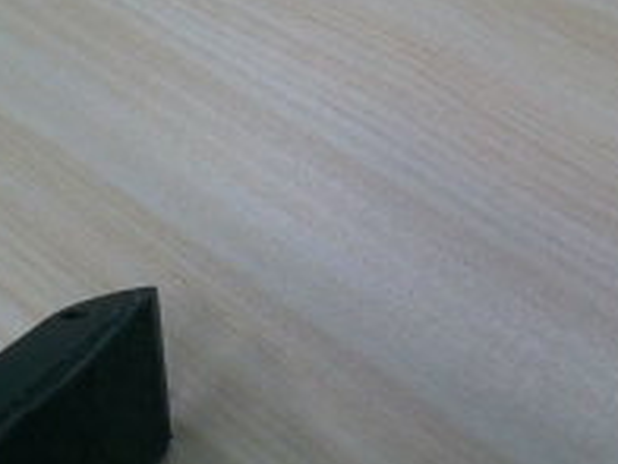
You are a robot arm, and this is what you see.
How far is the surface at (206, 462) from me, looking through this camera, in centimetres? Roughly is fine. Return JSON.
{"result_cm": 10}
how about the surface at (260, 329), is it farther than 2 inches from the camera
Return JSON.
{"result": true}
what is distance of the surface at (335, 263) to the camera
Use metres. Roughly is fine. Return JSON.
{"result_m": 0.11}
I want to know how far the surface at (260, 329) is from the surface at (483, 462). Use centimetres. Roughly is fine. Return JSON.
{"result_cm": 4}
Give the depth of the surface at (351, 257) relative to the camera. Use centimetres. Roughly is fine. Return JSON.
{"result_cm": 11}
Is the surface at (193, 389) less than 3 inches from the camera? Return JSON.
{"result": false}
